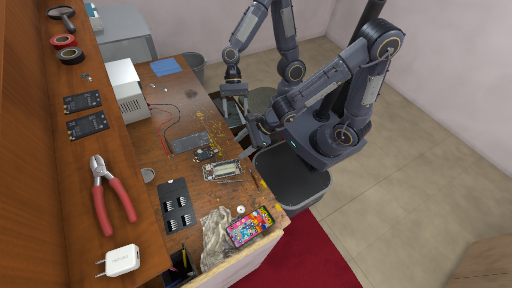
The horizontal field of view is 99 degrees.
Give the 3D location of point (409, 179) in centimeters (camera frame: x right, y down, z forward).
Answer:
(129.6, 30.0, 187.0)

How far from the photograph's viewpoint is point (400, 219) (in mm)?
1656

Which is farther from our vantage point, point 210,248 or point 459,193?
point 459,193

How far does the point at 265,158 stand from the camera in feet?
5.121

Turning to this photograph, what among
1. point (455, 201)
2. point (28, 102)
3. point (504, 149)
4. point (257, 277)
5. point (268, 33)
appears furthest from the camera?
point (268, 33)

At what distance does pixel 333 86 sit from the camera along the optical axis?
638mm

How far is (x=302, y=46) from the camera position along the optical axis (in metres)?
2.933

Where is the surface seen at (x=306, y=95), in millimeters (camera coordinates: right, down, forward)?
(148, -143, 651)

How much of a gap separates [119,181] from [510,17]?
266.3 cm

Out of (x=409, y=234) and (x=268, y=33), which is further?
(x=268, y=33)

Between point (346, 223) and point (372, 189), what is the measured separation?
15.57 inches

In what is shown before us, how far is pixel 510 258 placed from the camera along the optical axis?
1.196 metres

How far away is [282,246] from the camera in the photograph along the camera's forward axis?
4.820ft

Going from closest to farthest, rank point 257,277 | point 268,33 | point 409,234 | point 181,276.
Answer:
1. point 181,276
2. point 257,277
3. point 409,234
4. point 268,33

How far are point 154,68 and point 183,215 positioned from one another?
87.2 centimetres

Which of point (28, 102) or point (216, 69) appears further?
point (216, 69)

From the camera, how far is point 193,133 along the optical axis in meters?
1.004

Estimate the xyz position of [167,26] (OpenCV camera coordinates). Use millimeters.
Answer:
(-799, -1061, 1999)

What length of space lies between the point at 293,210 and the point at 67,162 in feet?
3.907

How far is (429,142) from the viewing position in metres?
2.137

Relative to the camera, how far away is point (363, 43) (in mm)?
581

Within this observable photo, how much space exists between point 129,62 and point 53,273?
1107 mm

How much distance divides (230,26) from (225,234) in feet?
7.221
